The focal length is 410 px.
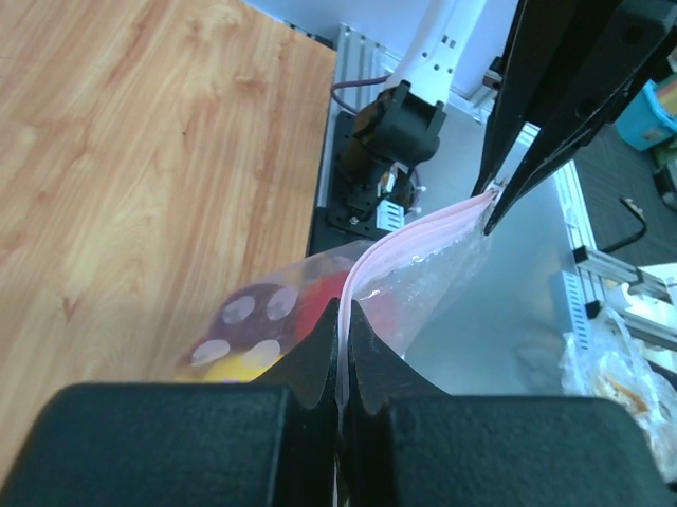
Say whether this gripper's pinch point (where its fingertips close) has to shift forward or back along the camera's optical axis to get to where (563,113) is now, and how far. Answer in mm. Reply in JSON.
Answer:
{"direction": "forward", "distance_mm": 45}

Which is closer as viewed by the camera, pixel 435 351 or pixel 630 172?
pixel 435 351

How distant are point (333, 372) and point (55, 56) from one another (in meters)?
0.520

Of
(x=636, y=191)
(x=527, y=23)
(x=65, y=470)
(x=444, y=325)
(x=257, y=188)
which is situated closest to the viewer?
(x=65, y=470)

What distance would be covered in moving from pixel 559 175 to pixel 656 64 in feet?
2.447

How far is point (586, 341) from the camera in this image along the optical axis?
0.667m

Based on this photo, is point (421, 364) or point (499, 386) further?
point (499, 386)

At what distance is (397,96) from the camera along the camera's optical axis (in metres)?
0.432

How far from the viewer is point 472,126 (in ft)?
2.544

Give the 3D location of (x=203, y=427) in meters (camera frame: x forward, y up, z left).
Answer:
(0.031, -0.013, 0.011)

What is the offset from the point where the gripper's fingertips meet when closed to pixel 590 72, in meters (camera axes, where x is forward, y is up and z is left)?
(0.030, 0.101, -0.108)

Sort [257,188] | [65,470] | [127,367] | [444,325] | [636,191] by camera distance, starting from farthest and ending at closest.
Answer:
1. [636,191]
2. [444,325]
3. [257,188]
4. [127,367]
5. [65,470]

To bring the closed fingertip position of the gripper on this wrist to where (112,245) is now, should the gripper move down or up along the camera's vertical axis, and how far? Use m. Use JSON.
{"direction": "up", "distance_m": 0.031}

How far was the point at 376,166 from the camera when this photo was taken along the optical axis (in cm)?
51.0

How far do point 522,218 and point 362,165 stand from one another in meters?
0.364

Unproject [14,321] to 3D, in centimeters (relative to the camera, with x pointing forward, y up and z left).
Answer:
(32.5, -5.2, 26.4)

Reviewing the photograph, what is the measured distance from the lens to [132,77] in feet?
1.536

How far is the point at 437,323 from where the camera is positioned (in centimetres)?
53.3

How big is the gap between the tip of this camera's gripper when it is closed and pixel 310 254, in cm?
34.0

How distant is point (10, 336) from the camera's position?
31.9cm

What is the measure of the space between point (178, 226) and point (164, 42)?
0.848ft

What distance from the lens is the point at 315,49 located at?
0.650 metres

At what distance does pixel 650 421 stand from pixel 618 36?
527 millimetres

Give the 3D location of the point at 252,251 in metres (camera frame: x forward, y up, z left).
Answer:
(0.451, 0.005, 0.102)

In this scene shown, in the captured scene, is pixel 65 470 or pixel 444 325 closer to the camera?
pixel 65 470

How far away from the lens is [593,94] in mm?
184

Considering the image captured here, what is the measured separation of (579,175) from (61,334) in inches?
123.85
